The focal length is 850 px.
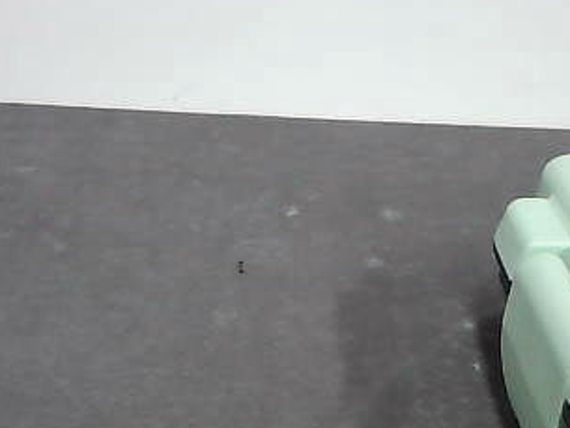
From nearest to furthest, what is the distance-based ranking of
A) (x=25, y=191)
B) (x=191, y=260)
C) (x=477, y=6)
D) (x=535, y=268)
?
1. (x=535, y=268)
2. (x=191, y=260)
3. (x=25, y=191)
4. (x=477, y=6)

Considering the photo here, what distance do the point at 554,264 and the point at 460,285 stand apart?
13.9 centimetres

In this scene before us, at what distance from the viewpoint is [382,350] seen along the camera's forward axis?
39.6 cm

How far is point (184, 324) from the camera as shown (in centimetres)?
41.2

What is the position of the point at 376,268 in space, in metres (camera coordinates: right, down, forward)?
(0.052, 0.030, 0.475)

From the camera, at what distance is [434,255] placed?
1.615ft

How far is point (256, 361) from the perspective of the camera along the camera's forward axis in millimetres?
383

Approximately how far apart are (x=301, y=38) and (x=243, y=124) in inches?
3.25

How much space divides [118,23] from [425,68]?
0.811 feet

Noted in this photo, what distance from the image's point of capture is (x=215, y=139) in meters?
0.666

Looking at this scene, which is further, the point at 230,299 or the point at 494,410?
the point at 230,299

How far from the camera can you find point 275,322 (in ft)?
1.369

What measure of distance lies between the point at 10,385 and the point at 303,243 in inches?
7.73

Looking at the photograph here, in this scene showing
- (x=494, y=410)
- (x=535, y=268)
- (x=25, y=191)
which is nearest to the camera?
(x=535, y=268)

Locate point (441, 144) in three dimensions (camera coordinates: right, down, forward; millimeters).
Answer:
(124, -54, 671)

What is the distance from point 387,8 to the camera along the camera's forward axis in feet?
2.274

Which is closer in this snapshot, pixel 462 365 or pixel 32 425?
pixel 32 425

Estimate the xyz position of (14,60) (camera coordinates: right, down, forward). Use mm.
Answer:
(-213, -119, 706)

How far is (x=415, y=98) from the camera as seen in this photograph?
722mm

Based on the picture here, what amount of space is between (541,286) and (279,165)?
0.327m

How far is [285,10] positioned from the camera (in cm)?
69.3

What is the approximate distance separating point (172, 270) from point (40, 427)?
0.469 ft
